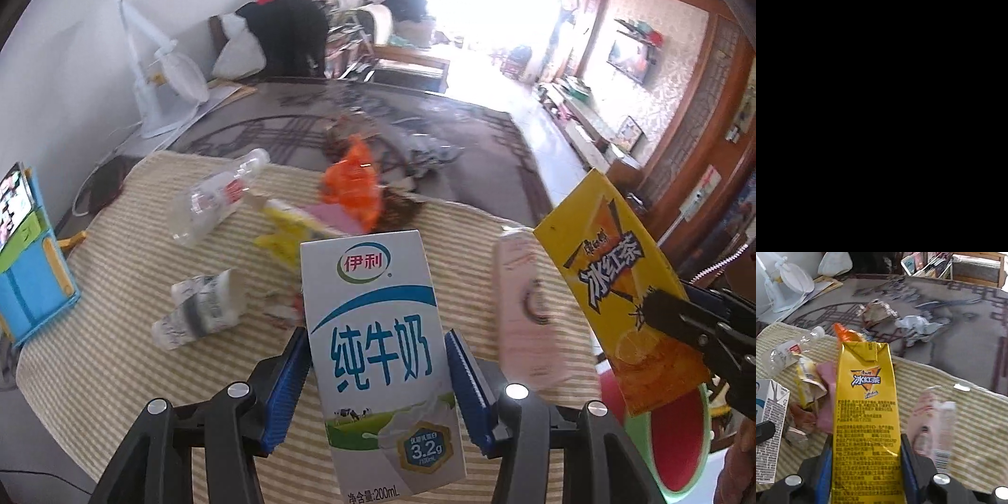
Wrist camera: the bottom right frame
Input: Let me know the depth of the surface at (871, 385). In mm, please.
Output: About 132 mm from the camera.
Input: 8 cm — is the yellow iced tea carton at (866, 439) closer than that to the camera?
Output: No.
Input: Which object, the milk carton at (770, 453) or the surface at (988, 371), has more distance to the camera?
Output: The surface at (988, 371), by depth.
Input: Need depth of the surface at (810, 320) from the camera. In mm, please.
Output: Around 611 mm.
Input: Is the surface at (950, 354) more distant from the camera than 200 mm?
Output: Yes.
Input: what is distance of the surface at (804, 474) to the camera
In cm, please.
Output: It's 8.0 cm away.
